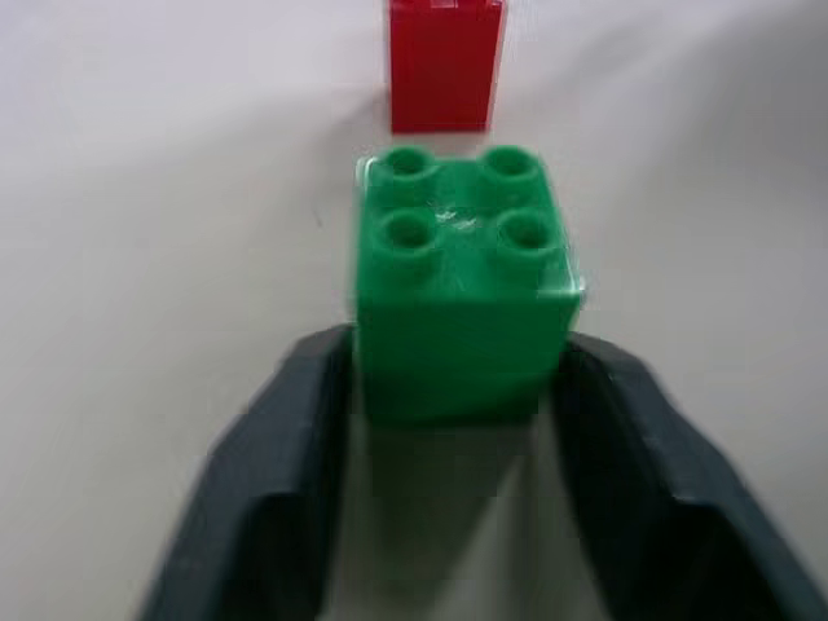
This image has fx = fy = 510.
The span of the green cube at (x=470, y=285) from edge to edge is 3.3 centimetres.
